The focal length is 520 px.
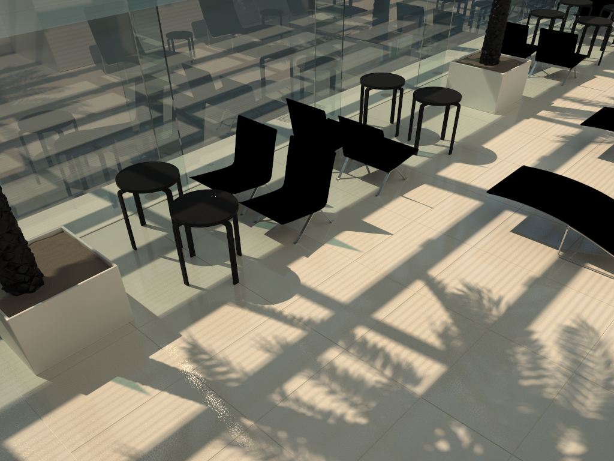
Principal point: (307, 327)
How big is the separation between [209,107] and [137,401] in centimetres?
412

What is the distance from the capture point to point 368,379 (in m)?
4.51

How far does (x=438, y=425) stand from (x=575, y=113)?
7.41 metres

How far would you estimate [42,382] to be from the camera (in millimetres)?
4506

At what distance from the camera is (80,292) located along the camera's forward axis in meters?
4.50

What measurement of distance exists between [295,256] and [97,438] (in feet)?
9.42

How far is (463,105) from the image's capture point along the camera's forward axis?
9176mm

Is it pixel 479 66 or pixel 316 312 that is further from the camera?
pixel 479 66

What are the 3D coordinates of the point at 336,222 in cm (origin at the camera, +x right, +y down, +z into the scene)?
(36, -129, 638)

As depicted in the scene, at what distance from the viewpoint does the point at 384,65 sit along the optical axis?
29.0 ft

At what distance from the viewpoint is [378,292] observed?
5376 millimetres

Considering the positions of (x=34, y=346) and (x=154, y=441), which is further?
(x=34, y=346)

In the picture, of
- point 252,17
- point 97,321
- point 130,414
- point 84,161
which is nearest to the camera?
point 130,414

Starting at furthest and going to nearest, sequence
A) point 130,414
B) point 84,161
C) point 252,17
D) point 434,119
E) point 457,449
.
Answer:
point 434,119
point 252,17
point 84,161
point 130,414
point 457,449

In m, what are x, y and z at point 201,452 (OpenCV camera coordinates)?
(-0.80, 0.95, 3.97)

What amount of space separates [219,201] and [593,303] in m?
3.87

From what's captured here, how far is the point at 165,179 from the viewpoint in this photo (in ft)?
18.3

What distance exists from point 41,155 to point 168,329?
7.63 ft

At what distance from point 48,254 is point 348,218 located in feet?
11.1

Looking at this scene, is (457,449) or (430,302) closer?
(457,449)

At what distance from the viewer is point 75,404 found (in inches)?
170

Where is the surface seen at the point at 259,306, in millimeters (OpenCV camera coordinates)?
(-471, -214, 5228)

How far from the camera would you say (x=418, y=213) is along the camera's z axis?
6513 mm
